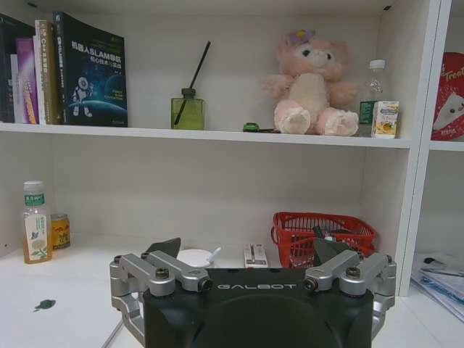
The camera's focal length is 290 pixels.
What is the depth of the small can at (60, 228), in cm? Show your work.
True span ≈ 9.8 cm
Edges: (59, 213), (62, 248)
Span in the image = √((62 − 59)² + (248 − 213)²) = 35 px
Depth = focal length × true span ÷ span in the image = 290 × 9.8 ÷ 35 = 81.2 cm
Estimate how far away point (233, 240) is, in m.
0.856
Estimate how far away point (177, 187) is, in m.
0.848
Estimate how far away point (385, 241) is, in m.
0.645
